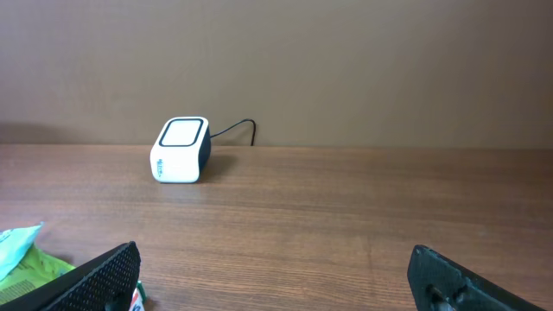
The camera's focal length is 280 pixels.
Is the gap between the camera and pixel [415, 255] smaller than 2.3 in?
No.
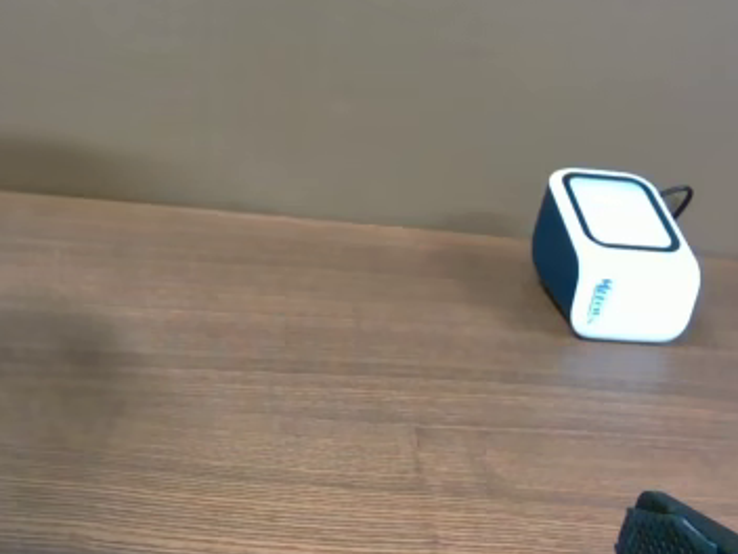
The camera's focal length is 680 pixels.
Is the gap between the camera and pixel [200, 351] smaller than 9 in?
No.
